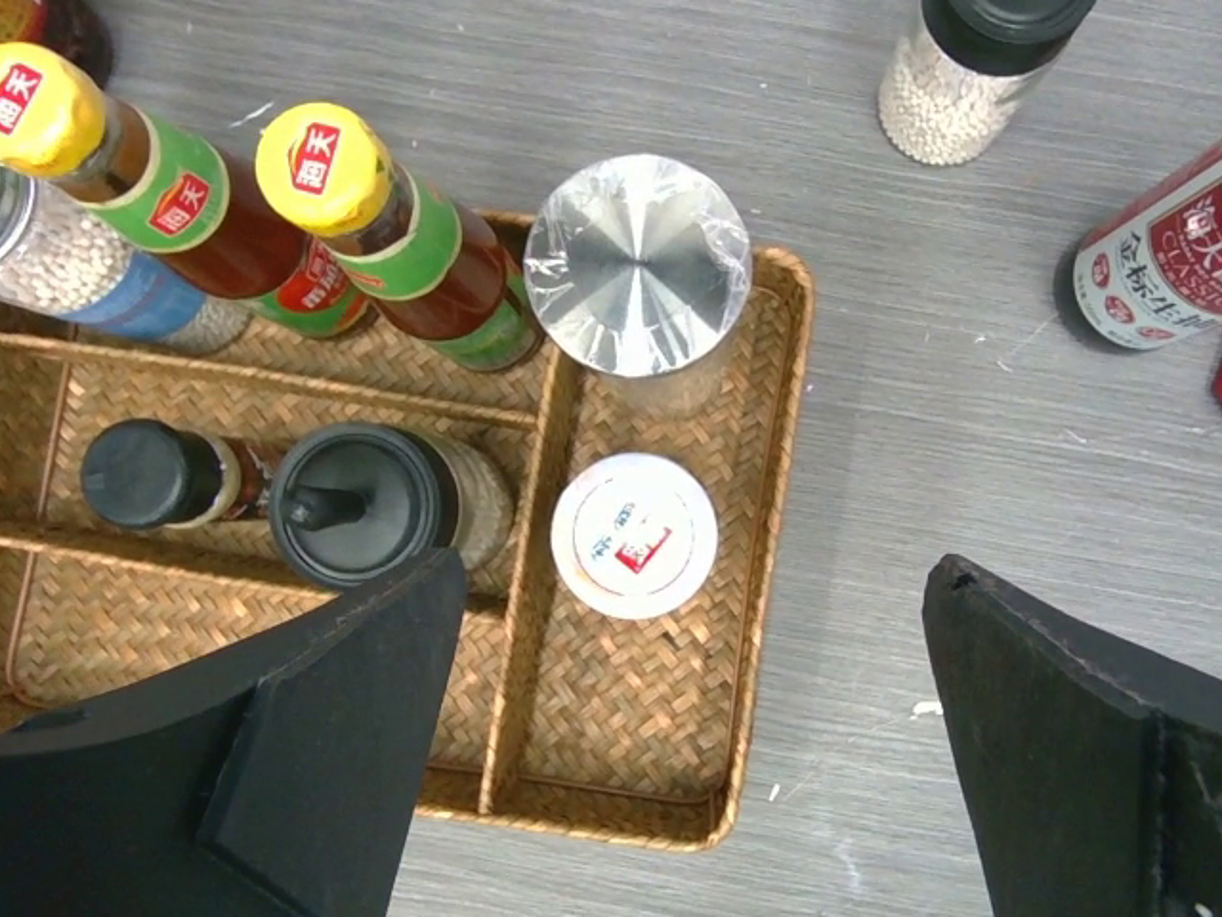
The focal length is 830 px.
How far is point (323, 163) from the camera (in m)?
0.213
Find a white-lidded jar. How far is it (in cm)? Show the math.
Location: (636, 520)
Endpoints: (576, 478), (693, 595)
Apparent size = sqrt((693 - 576)**2 + (595 - 478)**2) = 165 px
Physical size ~ 6.1 cm
Depth = focal length * physical size / apparent size = 830 * 6.1 / 165 = 30.7 cm
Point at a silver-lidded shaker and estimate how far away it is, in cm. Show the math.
Location: (636, 243)
Endpoints: (605, 378), (671, 158)
Apparent size = sqrt((671 - 605)**2 + (378 - 158)**2) = 230 px
Physical size ~ 7.0 cm
Depth = focal length * physical size / apparent size = 830 * 7.0 / 230 = 25.3 cm
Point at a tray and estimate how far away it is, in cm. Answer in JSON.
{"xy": [590, 744], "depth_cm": 39.5}
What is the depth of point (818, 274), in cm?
40.6
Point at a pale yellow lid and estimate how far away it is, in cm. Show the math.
Location: (29, 104)
Endpoints: (4, 163), (57, 56)
Apparent size = sqrt((57 - 4)**2 + (163 - 56)**2) = 119 px
Physical size ~ 3.2 cm
Depth = focal length * physical size / apparent size = 830 * 3.2 / 119 = 22.3 cm
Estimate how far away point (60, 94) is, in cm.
21.5
